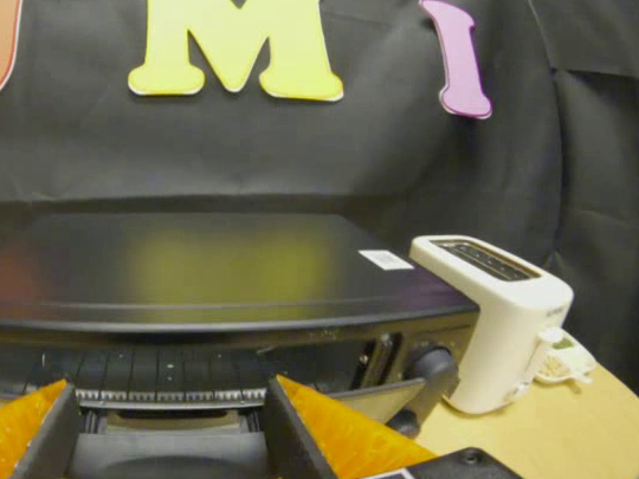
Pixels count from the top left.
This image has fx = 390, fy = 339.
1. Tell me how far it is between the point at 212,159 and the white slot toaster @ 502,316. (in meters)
0.439
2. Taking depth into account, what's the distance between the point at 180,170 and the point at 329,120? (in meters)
0.257
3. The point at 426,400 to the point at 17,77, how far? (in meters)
0.652
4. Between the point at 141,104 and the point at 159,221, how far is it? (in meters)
0.276
